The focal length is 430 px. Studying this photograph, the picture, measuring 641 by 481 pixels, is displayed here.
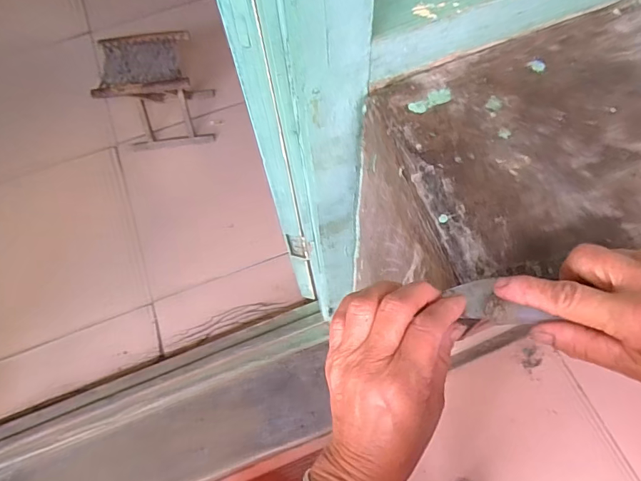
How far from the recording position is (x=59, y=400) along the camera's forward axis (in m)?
1.059

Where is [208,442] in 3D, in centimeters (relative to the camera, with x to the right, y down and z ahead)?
(-28.3, 51.1, 108.8)

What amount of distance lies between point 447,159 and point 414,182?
0.035 meters

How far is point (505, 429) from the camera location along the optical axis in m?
1.086

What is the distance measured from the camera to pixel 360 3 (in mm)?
300

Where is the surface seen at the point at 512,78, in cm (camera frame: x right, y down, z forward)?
(16.5, -13.9, 36.8)

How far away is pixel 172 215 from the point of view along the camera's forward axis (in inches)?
51.89

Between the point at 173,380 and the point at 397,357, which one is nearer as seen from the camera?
the point at 397,357

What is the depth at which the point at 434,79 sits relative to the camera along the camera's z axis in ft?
1.216

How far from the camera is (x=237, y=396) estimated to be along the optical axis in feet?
3.625

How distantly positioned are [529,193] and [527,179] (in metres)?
0.012

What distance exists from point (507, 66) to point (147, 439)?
114.0 cm

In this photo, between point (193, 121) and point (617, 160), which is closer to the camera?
point (617, 160)

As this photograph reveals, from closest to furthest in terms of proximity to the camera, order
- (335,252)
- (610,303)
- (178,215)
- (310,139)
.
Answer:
(610,303)
(310,139)
(335,252)
(178,215)

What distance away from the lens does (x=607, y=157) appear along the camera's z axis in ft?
1.104

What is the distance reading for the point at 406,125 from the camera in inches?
13.99

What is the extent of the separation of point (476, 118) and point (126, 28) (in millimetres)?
1818

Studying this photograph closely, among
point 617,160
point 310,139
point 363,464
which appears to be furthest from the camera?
point 310,139

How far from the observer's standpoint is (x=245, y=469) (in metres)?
1.130

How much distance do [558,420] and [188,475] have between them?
0.964 metres

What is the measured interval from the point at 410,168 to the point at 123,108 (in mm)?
1386

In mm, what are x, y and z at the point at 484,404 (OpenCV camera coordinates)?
(421, 421, 1104)

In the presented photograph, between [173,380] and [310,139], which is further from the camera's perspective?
[173,380]
